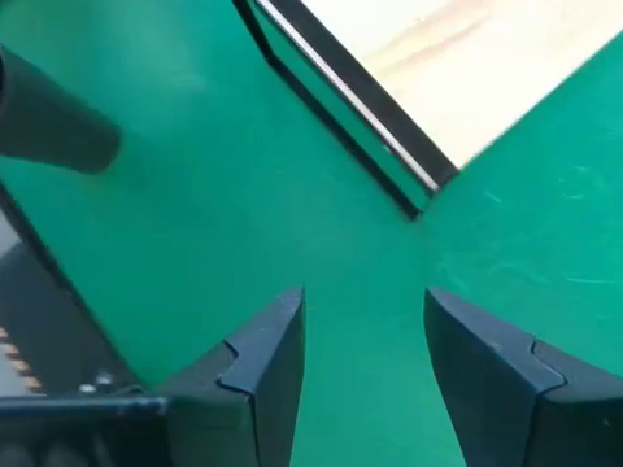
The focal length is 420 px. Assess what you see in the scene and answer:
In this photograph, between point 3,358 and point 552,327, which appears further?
point 3,358

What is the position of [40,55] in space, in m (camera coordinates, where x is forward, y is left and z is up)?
(0.441, 0.273, 0.181)

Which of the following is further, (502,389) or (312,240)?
(312,240)

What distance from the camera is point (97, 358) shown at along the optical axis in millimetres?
396

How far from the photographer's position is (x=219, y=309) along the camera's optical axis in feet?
1.244

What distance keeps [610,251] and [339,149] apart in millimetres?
237

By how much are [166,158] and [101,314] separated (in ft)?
0.514

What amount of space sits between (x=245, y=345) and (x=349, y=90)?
0.145 metres

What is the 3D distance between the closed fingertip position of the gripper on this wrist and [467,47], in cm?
16.1

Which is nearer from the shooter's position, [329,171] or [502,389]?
[502,389]

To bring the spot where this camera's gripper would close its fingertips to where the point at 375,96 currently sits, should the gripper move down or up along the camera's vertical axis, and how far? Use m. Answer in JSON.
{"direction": "up", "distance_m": 0.079}

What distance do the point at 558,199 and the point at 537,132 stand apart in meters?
0.058

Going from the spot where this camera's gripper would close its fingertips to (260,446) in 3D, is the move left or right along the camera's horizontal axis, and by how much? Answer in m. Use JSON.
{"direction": "left", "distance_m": 0.024}

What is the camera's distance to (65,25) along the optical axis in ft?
1.431

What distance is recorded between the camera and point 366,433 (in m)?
0.345

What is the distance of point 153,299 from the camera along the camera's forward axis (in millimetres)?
393

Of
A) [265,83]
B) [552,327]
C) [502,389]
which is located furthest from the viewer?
[265,83]

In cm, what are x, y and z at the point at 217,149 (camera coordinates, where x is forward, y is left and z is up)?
(39.5, 8.6, 7.7)

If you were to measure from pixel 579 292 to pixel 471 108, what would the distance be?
0.693 ft

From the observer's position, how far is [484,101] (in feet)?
0.661

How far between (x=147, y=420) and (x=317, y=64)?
186 mm

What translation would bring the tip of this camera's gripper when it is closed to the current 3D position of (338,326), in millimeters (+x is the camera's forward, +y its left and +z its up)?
(250, -6, -60)

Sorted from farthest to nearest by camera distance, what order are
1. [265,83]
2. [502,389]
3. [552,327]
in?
[265,83] → [552,327] → [502,389]

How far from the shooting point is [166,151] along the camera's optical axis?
40.6 centimetres

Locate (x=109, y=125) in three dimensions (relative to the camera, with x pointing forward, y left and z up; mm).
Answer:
(409, 190, 102)

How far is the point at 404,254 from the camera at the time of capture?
0.353 metres

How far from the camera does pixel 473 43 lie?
206 mm
